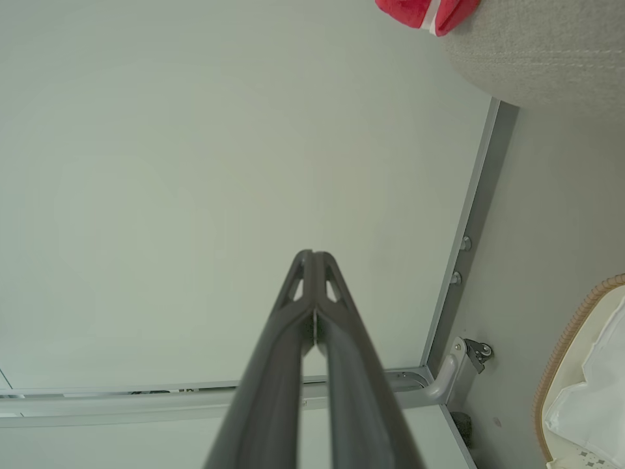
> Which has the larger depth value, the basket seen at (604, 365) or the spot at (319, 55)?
the spot at (319, 55)
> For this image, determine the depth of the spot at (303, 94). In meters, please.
approximately 0.583 m
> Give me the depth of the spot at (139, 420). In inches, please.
approximately 29.7 in
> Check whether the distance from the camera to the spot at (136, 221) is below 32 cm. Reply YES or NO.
NO
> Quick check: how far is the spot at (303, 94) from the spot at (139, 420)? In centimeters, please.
approximately 83.7 cm
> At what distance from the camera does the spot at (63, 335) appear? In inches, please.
approximately 29.8 in
